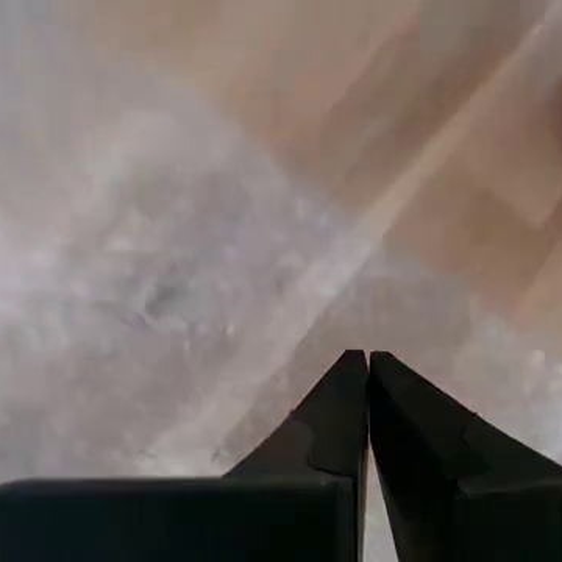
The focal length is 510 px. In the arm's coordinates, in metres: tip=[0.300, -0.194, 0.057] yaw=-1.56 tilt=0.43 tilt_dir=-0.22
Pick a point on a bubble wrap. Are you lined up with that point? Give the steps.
Bubble wrap: at (291, 297)
Going straight down, the gripper lands at: (331, 353)
Offset right in the image ≈ -0.015 m
Offset up in the image ≈ 0.020 m
Image right, in the arm's axes = (cos(yaw), sin(yaw)) = (cos(-1.56), sin(-1.56)) = (0.011, -1.000)
Image up, in the arm's axes = (-sin(yaw), cos(yaw)) = (1.000, 0.011)
Move = offset right × image right + offset up × image up = -0.015 × (0.011, -1.000) + 0.020 × (1.000, 0.011) = (0.020, 0.015) m
Goal = tip + move = (0.300, -0.194) + (0.020, 0.015) = (0.320, -0.179) m
Distance to move = √(0.020² + 0.015²) = 0.025 m
Lined up (within 0.02 m)? 0.025 ≥ 0.02, so no
